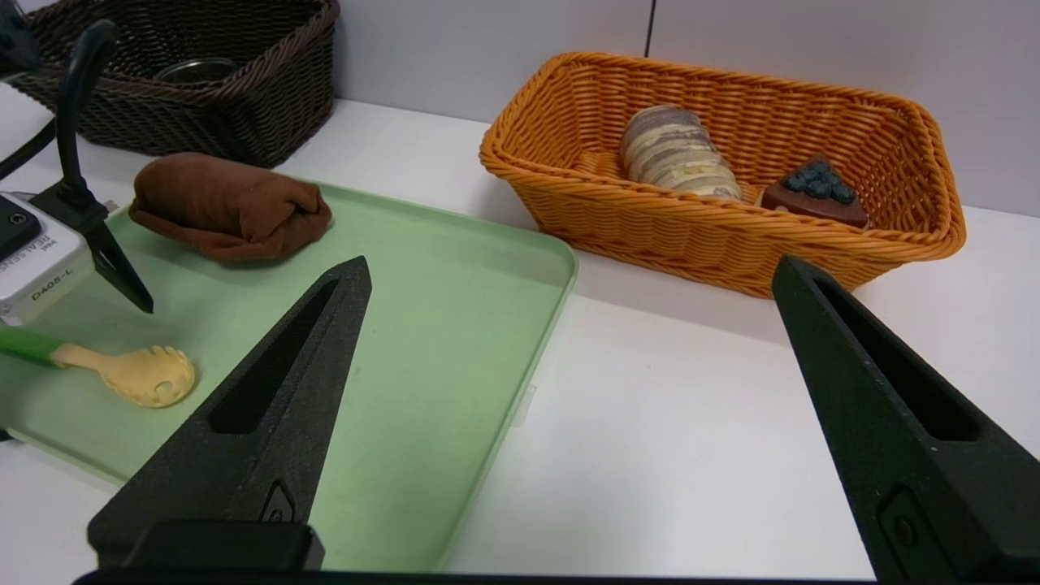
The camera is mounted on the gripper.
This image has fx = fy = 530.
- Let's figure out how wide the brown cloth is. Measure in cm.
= 7.4
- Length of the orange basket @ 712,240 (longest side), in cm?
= 29.6
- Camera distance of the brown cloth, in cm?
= 37.0
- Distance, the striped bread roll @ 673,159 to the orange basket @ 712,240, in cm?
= 8.9
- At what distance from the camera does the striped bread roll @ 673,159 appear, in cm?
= 39.7
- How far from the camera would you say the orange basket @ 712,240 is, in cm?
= 34.0
